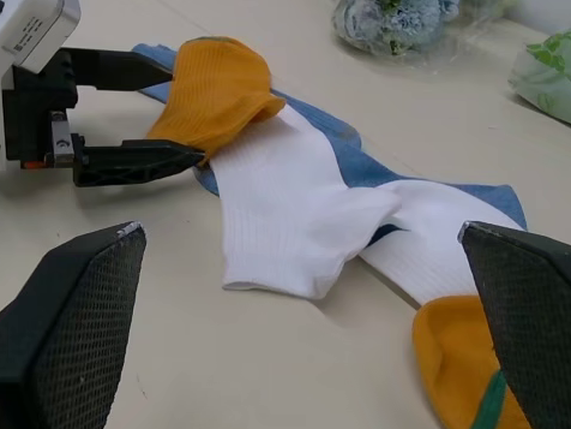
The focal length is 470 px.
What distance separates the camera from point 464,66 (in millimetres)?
514

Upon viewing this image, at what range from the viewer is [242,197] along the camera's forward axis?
0.897 feet

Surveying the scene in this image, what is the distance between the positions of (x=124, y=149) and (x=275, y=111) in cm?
11.1

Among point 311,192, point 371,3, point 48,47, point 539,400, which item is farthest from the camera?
point 371,3

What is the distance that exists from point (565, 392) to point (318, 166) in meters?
0.230

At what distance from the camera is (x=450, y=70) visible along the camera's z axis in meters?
0.504

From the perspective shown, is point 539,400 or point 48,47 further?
point 48,47

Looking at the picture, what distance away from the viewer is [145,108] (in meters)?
0.351

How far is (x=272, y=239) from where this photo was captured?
253 millimetres

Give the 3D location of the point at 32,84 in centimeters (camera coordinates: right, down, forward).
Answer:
(-12.6, -6.4, 22.3)

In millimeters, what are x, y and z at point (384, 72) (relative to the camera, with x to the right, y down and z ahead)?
(100, -144, 472)

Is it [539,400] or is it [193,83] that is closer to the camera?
[539,400]

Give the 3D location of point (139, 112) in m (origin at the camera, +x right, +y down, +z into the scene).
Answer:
(-0.111, -0.077, 0.347)

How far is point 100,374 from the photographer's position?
0.247 ft

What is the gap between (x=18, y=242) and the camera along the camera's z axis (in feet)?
0.810

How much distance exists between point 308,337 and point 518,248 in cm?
14.6

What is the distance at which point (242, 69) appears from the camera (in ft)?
1.132

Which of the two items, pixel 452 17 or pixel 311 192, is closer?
pixel 311 192

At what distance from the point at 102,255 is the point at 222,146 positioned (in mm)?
226

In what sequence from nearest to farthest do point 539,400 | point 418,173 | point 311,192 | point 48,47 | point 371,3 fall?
point 539,400, point 48,47, point 311,192, point 418,173, point 371,3

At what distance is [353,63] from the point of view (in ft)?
1.570

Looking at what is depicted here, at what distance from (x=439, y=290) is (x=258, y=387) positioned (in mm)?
99
